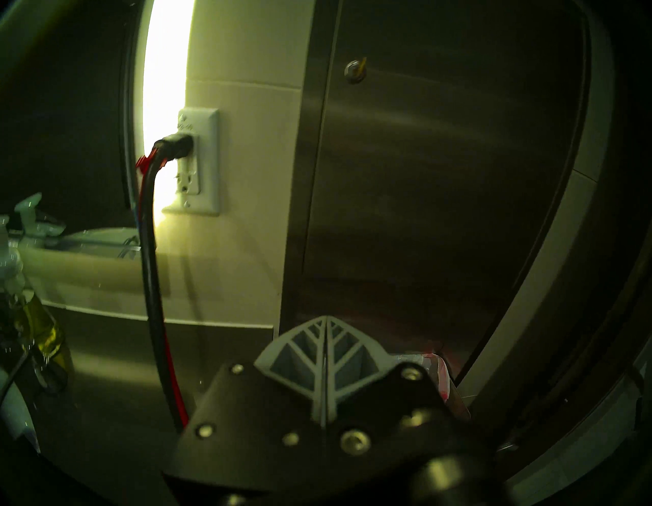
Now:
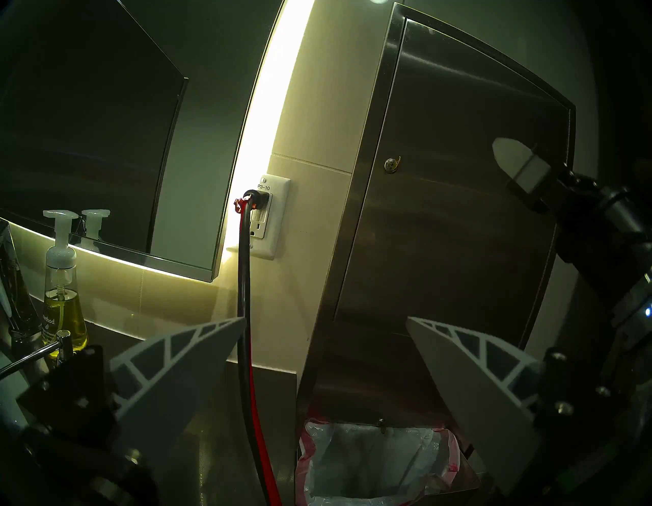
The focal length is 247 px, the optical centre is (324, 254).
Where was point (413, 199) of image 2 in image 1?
[389, 117]
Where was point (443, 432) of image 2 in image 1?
[432, 358]
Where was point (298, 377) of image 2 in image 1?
[274, 330]
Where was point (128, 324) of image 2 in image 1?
[94, 303]
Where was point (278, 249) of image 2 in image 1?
[222, 202]
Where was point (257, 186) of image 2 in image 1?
[177, 127]
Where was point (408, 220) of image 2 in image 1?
[383, 145]
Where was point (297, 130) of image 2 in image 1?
[216, 40]
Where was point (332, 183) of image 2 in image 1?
[275, 105]
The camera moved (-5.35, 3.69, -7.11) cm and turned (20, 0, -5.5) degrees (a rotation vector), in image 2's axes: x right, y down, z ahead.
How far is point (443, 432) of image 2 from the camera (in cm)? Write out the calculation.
Match in image 1: (432, 358)
Lens distortion: too large to triangulate
Estimated depth ~ 49.9 cm
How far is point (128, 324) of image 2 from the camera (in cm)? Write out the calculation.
Match in image 1: (94, 303)
Lens distortion: too large to triangulate
Estimated depth ~ 36.8 cm
